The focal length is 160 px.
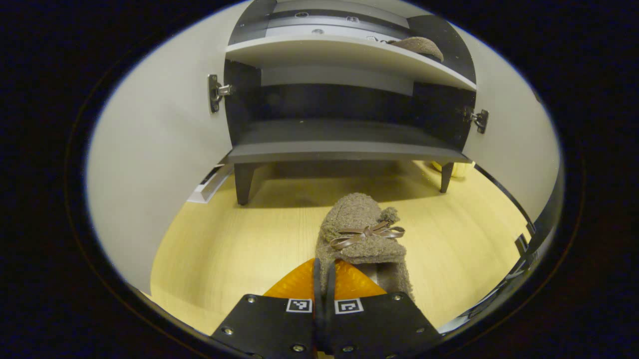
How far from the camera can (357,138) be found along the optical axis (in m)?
0.261

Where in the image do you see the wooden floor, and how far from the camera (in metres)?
(225, 249), 0.195 metres

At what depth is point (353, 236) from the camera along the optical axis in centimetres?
14.2

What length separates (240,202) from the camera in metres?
0.276

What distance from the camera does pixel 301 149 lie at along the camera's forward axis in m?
0.213

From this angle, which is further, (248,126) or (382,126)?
(382,126)

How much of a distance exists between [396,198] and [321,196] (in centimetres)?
16.2

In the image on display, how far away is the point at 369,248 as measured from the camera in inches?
4.85

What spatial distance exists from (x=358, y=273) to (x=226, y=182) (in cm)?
35.9

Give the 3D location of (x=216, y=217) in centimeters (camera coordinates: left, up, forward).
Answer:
(19.5, -7.6, 24.8)

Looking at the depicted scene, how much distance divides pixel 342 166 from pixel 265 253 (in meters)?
0.304

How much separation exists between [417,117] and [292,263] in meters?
0.566

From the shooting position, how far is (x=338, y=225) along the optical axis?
0.547 feet

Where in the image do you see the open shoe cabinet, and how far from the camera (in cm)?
(344, 144), 23.1 cm

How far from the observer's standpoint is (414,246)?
21.2 centimetres

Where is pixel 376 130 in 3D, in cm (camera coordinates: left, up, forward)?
(-12.2, 12.4, 31.2)

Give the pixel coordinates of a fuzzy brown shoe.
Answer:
(363,233)

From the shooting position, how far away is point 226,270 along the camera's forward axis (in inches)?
6.47

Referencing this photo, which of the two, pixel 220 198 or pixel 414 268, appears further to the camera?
pixel 220 198
